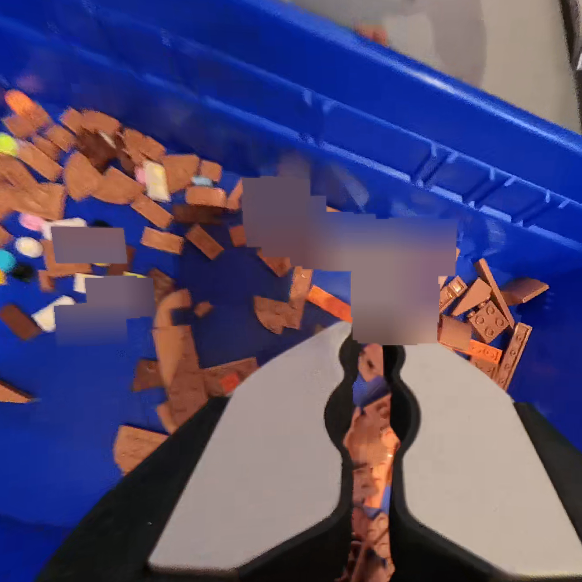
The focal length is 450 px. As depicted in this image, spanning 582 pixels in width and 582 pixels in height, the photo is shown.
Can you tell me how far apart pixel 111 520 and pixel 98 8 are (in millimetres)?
156

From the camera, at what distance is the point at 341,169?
0.198m

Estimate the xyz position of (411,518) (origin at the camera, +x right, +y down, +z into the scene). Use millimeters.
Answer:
(19, 36, 64)

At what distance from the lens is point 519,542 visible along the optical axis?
0.190 ft

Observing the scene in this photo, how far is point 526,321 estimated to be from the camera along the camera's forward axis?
220 millimetres

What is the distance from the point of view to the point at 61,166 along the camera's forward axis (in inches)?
9.12

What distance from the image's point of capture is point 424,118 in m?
0.153

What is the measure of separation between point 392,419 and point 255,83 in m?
0.126

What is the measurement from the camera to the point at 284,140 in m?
0.194

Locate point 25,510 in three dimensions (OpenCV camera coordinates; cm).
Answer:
(-11.3, 9.9, 21.1)

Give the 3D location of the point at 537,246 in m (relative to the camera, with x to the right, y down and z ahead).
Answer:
(0.114, -0.020, 0.193)

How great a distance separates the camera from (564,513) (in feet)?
0.200

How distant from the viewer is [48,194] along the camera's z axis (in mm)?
228

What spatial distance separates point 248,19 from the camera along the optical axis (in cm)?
14.6
